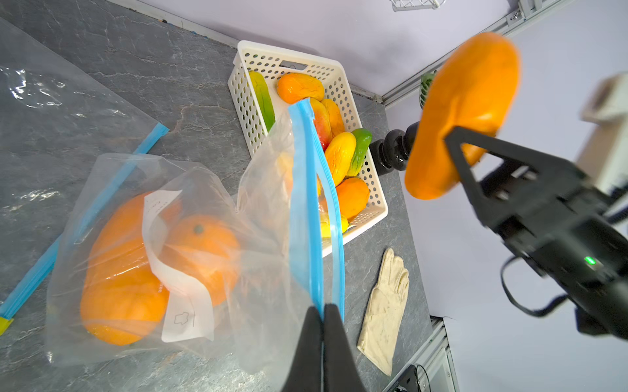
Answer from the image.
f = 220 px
Input: So how much further back is point x=392, y=335 than point x=517, y=149, then?
Output: 40 cm.
Input: Need depth of point x=567, y=268 from the camera.
Output: 16 cm.
Input: Work out how far point x=405, y=274 is from point x=392, y=335.
Output: 15 cm.
Input: Give the 3D distance separating point x=567, y=268 and point x=105, y=149.
Output: 47 cm.
Input: Less than 20 cm between the lens and point x=105, y=149? (Y/N)
Output: N.
Input: the camera and point x=383, y=165 less than 25 cm apart? (Y/N)
Output: N.
Input: Let me know the depth of point x=405, y=274.
Output: 62 cm.
